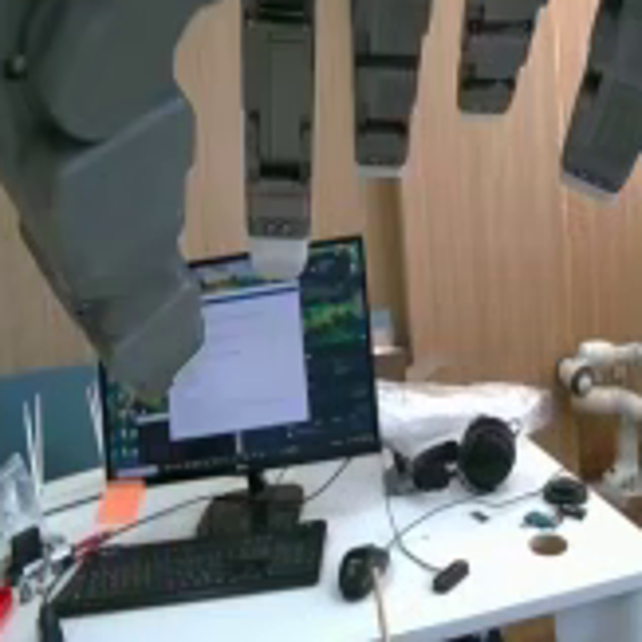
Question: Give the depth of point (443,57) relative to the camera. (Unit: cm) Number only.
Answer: 257.1

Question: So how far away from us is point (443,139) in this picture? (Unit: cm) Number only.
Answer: 257.2

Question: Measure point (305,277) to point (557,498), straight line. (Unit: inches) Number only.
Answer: 22.2

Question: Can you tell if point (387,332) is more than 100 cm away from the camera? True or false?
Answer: True

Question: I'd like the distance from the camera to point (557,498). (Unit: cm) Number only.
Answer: 94.0

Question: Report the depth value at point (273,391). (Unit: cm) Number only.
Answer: 107.5

